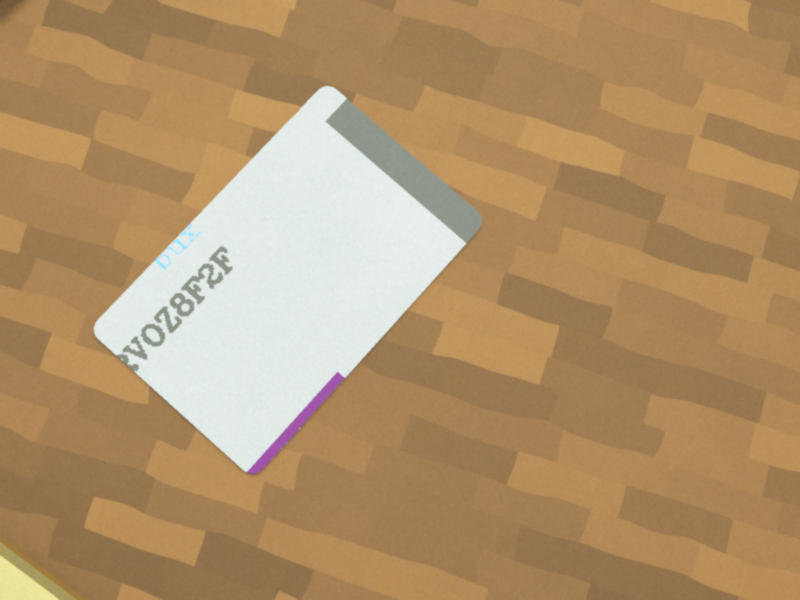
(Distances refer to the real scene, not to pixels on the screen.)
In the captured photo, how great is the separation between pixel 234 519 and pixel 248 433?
0.02 m

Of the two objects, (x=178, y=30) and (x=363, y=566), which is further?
(x=178, y=30)

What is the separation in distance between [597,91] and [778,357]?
81 millimetres

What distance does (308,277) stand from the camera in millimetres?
315

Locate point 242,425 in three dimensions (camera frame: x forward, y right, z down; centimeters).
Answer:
(30.7, -3.8, 3.0)

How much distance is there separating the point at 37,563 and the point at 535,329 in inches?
5.16

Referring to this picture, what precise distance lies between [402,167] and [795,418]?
4.54 inches

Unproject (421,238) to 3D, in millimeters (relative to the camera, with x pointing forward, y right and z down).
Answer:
(318, 5, -15)

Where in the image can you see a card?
[288,278]

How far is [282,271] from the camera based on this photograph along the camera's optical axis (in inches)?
12.38

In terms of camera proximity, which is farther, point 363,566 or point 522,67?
point 522,67

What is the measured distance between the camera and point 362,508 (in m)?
0.30

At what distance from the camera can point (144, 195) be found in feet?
1.04

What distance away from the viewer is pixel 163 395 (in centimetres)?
30.7

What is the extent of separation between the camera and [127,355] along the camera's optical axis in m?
0.31

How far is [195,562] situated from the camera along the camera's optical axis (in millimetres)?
301

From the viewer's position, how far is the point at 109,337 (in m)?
0.31

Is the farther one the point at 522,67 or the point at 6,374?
the point at 522,67
